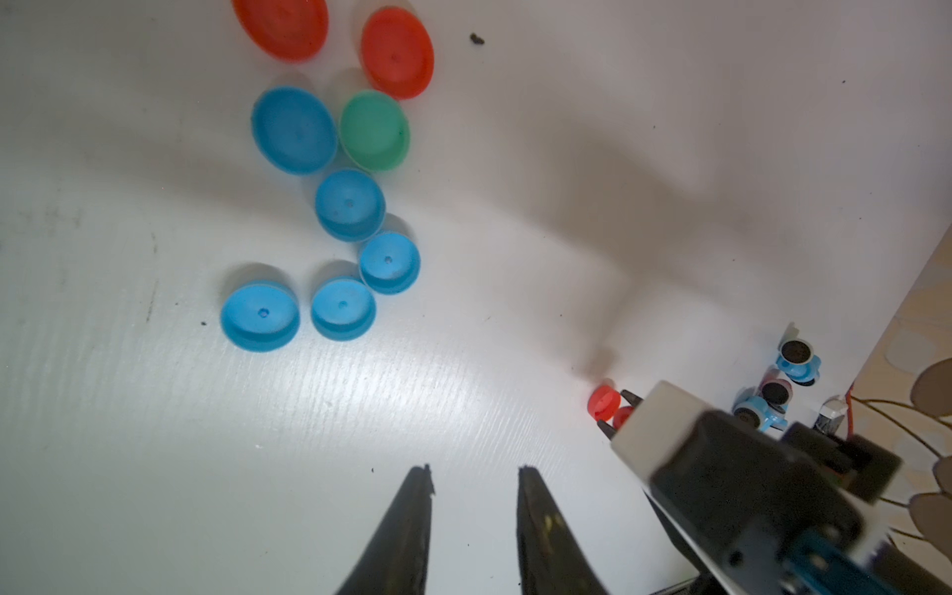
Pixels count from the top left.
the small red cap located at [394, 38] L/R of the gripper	Left
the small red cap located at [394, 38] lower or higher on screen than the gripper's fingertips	Higher
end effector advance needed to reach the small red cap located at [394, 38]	8.5 cm
